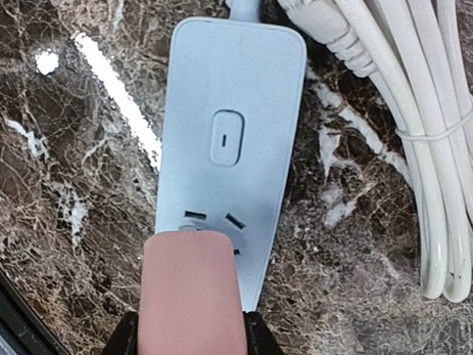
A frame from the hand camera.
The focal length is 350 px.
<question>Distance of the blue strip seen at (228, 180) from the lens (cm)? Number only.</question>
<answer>11.7</answer>
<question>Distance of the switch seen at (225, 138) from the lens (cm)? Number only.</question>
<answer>11.3</answer>
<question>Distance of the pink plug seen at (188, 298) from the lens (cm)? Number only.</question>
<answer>8.1</answer>
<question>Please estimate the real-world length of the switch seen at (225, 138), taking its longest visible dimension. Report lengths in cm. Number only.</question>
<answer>1.8</answer>
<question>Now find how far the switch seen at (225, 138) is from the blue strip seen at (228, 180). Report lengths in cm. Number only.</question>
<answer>1.4</answer>
